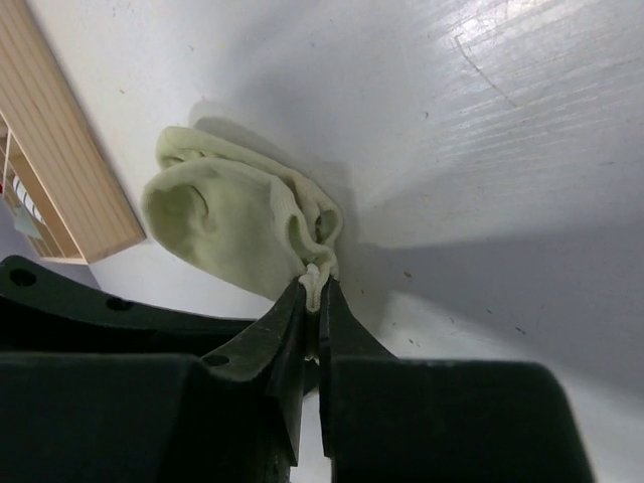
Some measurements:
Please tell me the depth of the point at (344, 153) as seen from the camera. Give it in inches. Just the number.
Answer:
5.3
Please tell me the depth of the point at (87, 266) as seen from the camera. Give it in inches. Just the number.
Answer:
27.0
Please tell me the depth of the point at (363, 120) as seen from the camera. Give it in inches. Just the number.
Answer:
4.8
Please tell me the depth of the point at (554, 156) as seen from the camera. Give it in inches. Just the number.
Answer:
3.5
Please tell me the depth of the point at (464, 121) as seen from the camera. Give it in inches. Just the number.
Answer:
4.0
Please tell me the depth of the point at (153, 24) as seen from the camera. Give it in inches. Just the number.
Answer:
7.2
